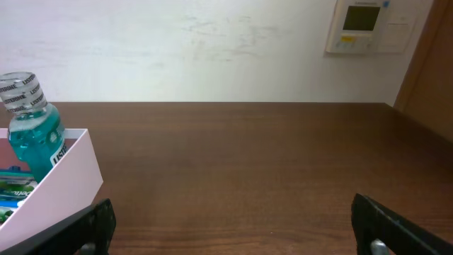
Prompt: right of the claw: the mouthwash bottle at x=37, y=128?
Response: nope

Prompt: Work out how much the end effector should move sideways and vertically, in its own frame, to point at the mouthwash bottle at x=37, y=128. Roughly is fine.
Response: The gripper should go 7 in to the left and 1 in down.

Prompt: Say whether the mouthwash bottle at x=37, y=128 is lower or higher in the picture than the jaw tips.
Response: In the picture, the mouthwash bottle at x=37, y=128 appears higher than the jaw tips.

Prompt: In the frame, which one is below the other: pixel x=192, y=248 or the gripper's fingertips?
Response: Pixel x=192, y=248 appears below the gripper's fingertips in the frame.

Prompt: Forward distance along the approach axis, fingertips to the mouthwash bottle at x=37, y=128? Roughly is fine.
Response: Looks like 5 in.

